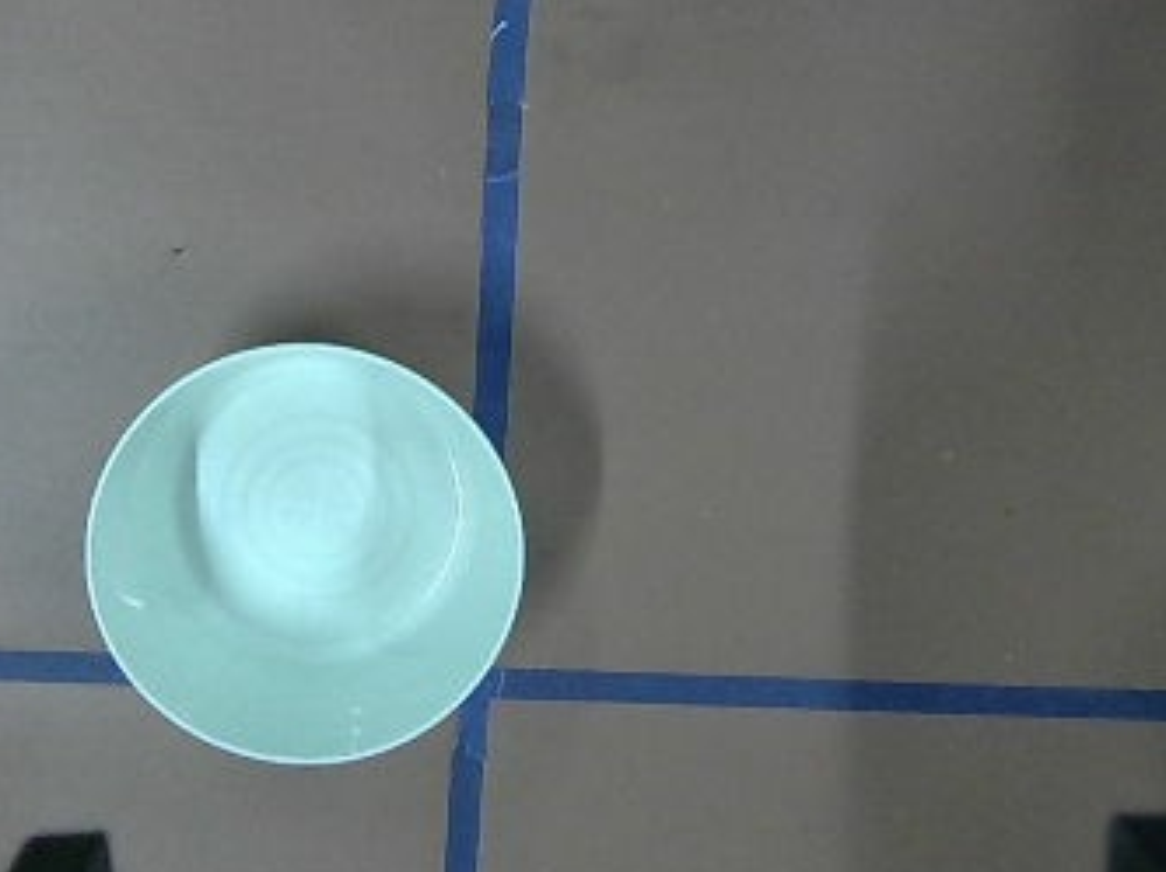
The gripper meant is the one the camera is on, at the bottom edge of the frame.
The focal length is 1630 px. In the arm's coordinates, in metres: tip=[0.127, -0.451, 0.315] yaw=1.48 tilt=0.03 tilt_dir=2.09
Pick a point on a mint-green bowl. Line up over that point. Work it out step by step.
Mint-green bowl: pixel (302, 555)
Spot straight below the gripper: (501, 364)
Offset right in the picture ~ -0.061 m
Offset up in the picture ~ -0.057 m
Picture right, in the arm's axes = (cos(yaw), sin(yaw)) = (cos(1.48), sin(1.48)) = (0.091, 0.996)
Picture up, in the arm's axes = (-sin(yaw), cos(yaw)) = (-0.996, 0.091)
Move = offset right * picture right + offset up * picture up = -0.061 * (0.091, 0.996) + (-0.057) * (-0.996, 0.091) = (0.051, -0.066) m
Goal = tip + move = (0.127, -0.451) + (0.051, -0.066) = (0.178, -0.517) m
Length of the move = sqrt(0.051**2 + (-0.066)**2) = 0.083 m
Lined up already (within 0.02 m)? 0.083 >= 0.02, so no
